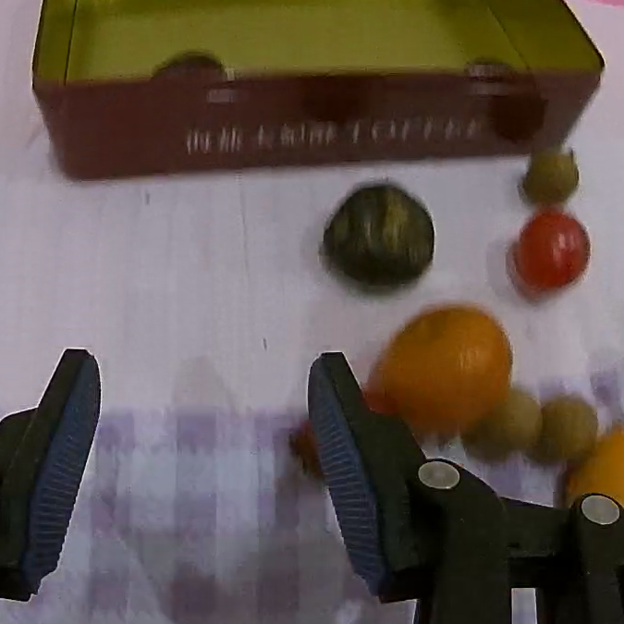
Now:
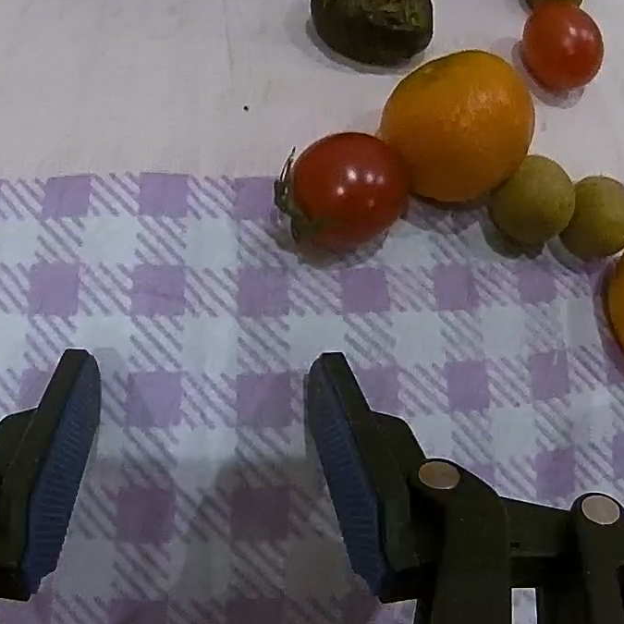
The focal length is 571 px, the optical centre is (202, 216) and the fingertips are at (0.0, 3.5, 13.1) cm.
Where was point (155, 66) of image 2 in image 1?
[183, 301]
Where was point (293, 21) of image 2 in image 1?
[307, 247]
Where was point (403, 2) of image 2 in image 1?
[407, 244]
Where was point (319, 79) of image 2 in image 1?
[329, 310]
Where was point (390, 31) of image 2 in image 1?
[394, 268]
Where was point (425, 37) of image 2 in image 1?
[426, 264]
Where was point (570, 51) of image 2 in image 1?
[558, 264]
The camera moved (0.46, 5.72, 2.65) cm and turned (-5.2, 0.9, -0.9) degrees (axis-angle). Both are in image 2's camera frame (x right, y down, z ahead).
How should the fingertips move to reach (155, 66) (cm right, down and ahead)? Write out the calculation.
In image 1: (183, 301)
Lens distortion: small
With the camera's turn undone = (183, 301) rotated by (5.2, -0.9, 0.9) degrees = (173, 248)
Parallax in y = 248 - 66 = 182 px
Pixels from centre = 248 - 216 = 32 px
Depth = (focal length * move down - pixels from centre * move ahead) / parallax = (571 * 5.72 - 32 * 2.65) / 182 = (3266.12 - 84.8) / 182 = 3181.32 / 182 = 17.5 cm
Right of the camera = (x - centre x) * depth / focal length = (155 - 202) * 17.5 / 571 = -1.4 cm
Down from the camera = (y - centre y) * depth / focal length = (66 - 216) * 17.5 / 571 = -4.6 cm
Offset = (right, down, depth) - fingertips = (-1.4, -4.6, 17.5) - (0.0, 3.5, 13.1) = (-1.4, -8.1, 4.4) cm
If I closed now, would that point be between the fingertips? no
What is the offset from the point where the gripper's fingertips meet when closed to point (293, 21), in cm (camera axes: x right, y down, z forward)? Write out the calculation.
In image 1: (307, 247)
Lens distortion: small
With the camera's turn undone = (307, 247) rotated by (5.2, -0.9, 0.9) degrees = (298, 197)
Parallax in y = 197 - 21 = 176 px
Pixels from centre = 197 - 216 = -19 px
Depth = (focal length * move down - pixels from centre * move ahead) / parallax = (571 * 5.72 - (-19) * 2.65) / 176 = (3266.12 - (-50.35)) / 176 = 3316.47 / 176 = 18.8 cm
Right of the camera ~ 3.2 cm
Down from the camera ~ -6.8 cm
Offset = (right, down, depth) - fingertips = (3.2, -6.8, 18.8) - (0.0, 3.5, 13.1) = (3.2, -10.3, 5.7) cm
If I closed now, would that point be between the fingertips? no
